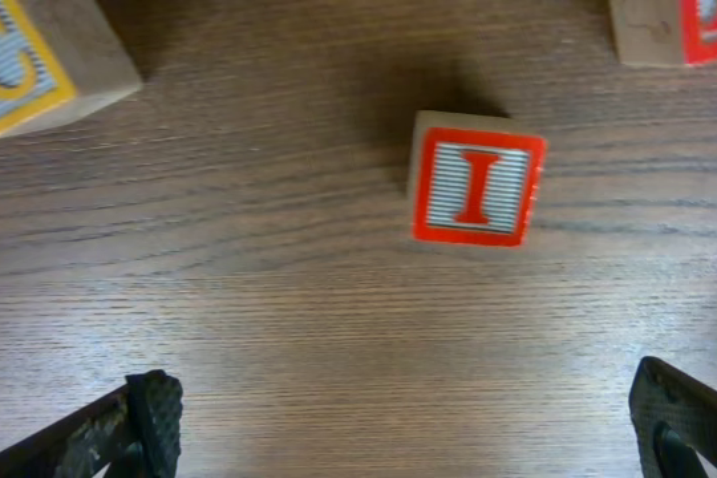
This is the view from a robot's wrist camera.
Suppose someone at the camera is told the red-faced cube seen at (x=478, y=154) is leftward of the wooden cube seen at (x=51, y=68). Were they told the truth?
no
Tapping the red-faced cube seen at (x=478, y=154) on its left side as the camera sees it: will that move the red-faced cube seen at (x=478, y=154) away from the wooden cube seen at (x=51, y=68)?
yes
